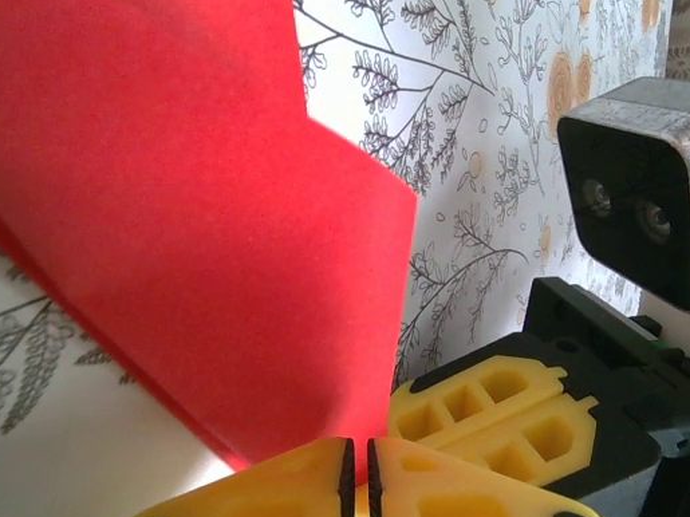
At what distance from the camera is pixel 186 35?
0.245 ft

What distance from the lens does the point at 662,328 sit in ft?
0.47

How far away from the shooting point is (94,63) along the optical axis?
0.216 ft

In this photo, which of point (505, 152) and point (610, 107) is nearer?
point (610, 107)

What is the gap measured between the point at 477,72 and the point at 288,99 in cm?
9.8

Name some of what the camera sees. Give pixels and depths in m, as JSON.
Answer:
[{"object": "red paper", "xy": [186, 202], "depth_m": 0.078}]

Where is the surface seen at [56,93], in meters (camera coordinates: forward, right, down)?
(0.064, -0.035, -0.020)

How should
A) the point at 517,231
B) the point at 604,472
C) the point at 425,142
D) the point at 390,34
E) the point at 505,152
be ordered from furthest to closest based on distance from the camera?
the point at 517,231 → the point at 505,152 → the point at 425,142 → the point at 390,34 → the point at 604,472

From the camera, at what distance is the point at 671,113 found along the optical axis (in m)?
0.10

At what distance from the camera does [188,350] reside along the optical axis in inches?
3.28

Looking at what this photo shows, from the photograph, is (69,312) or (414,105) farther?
(414,105)

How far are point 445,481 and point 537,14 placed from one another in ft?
0.63

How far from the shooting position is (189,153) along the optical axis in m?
0.08

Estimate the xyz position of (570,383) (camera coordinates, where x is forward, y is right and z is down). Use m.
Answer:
(0.126, 0.055, 0.031)

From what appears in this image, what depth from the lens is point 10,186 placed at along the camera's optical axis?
0.06m

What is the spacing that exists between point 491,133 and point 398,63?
63mm

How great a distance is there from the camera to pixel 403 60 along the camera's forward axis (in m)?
0.13

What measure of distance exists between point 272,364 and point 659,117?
88 millimetres
